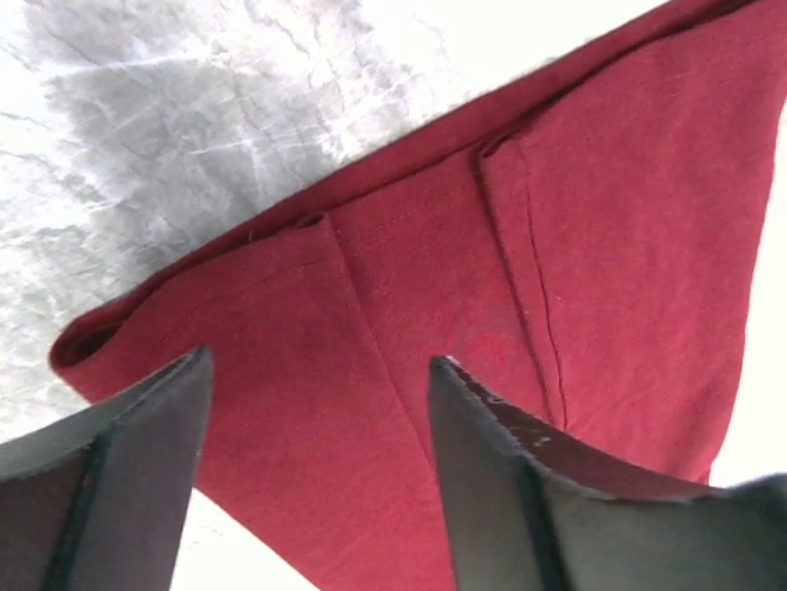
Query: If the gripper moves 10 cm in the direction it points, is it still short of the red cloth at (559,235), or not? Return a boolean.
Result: false
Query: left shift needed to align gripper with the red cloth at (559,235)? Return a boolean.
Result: false
